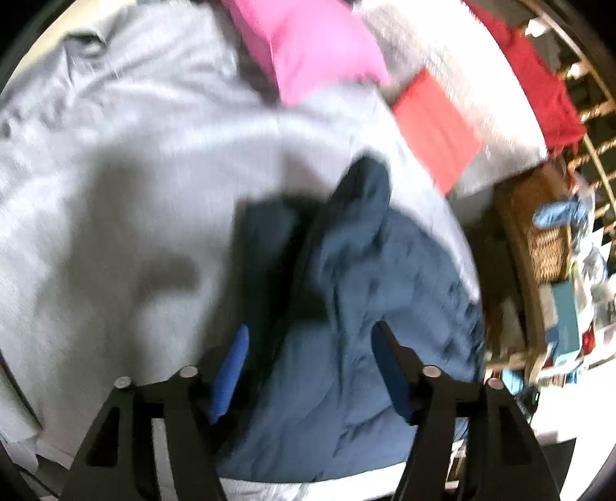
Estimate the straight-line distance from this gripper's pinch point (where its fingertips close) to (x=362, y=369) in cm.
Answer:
7.2

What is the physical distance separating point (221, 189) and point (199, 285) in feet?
0.325

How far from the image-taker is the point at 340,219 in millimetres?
174

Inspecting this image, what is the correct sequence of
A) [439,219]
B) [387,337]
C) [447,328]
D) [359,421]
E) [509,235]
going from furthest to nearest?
[509,235] > [439,219] > [447,328] > [359,421] > [387,337]

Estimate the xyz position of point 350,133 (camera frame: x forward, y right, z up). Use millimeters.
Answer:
(423, 88, 264)

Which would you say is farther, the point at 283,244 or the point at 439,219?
the point at 439,219

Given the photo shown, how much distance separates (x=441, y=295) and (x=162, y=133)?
0.367 meters

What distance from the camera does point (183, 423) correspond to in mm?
49

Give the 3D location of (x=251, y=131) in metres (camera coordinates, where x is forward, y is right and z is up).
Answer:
(0.260, -0.071, 0.168)

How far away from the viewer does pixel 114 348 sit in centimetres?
12.0

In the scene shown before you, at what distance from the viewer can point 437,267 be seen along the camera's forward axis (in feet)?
0.842

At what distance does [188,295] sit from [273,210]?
0.097 meters

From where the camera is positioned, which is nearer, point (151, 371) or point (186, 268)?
point (151, 371)

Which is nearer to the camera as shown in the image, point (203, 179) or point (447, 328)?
point (203, 179)

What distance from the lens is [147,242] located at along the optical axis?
0.159 metres

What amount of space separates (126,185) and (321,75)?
0.312 m

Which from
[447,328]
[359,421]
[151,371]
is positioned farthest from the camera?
[447,328]

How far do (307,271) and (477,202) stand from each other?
1.217m

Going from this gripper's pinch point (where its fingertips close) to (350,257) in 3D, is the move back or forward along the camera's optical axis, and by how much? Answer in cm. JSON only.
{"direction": "forward", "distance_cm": 4.5}

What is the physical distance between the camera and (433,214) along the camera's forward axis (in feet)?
1.873

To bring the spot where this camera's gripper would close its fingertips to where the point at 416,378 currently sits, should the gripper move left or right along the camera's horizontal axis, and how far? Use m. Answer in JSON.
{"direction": "right", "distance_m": 0.038}

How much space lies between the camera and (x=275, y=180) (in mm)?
265

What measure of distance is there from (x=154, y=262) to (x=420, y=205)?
56.1 cm

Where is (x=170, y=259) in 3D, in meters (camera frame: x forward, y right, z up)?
(0.168, -0.110, 0.004)

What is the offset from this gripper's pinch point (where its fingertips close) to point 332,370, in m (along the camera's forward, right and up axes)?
(0.006, 0.015, -0.031)

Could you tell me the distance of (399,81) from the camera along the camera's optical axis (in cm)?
65.4

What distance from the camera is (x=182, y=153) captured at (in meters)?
0.198
